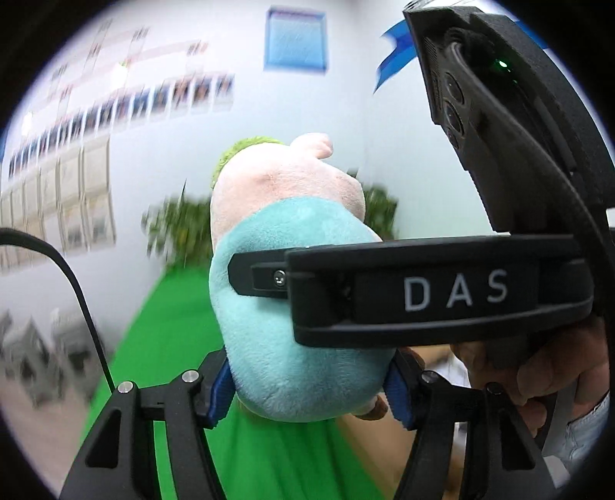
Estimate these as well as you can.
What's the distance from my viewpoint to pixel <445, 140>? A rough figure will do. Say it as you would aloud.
Seven hundred fifty-nine millimetres.

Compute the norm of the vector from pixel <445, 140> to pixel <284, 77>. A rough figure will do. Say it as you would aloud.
Nine hundred ninety-six millimetres.

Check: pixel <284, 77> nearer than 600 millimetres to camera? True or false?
False.

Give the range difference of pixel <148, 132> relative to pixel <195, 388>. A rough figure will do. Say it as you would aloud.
Nine hundred sixty-eight millimetres.

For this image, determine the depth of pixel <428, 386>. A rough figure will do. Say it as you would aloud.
Sixty-eight millimetres.

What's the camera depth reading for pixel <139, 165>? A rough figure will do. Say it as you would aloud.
One thousand ninety-nine millimetres.

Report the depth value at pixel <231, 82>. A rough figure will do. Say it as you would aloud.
One thousand forty-three millimetres.

